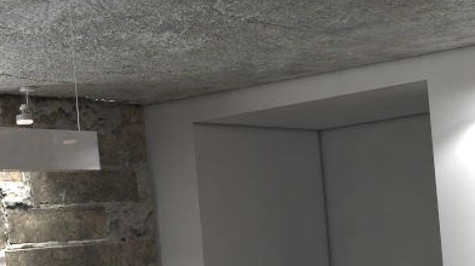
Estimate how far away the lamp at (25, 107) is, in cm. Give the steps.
Edges: (25, 86), (24, 126)
Physical span ≈ 18.4 cm
Span in the image = √((25 − 24)² + (126 − 86)²) = 40 px
Focal length ≈ 1070 px
Depth = focal length × physical span ÷ span in the image = 1070 × 18.4 ÷ 40 = 492.2 cm
